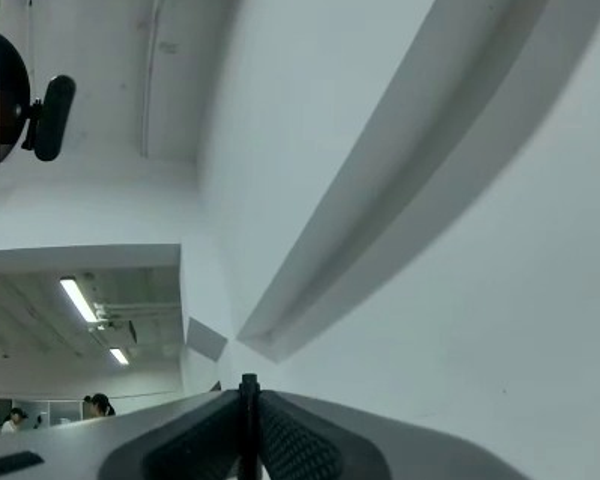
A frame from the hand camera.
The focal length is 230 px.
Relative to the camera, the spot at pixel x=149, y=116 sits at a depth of 150 centimetres.
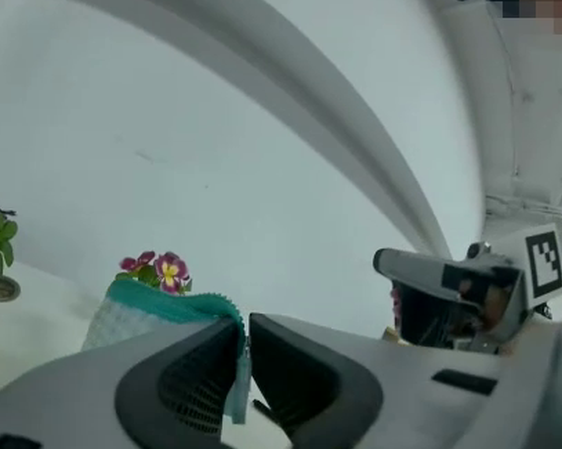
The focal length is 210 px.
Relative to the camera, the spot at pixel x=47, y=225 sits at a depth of 31 centimetres.
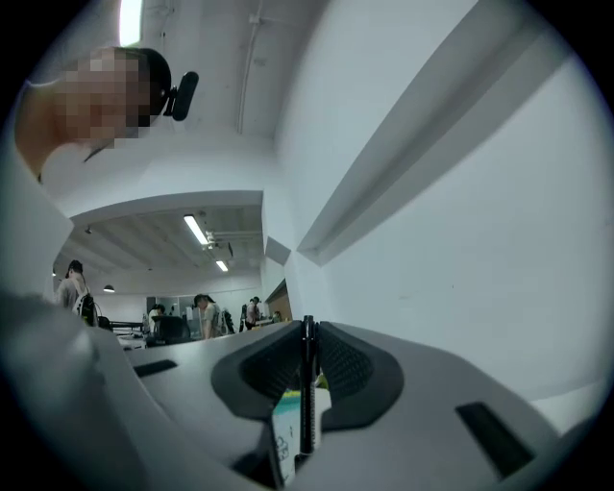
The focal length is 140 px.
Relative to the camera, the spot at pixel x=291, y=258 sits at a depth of 109 centimetres.
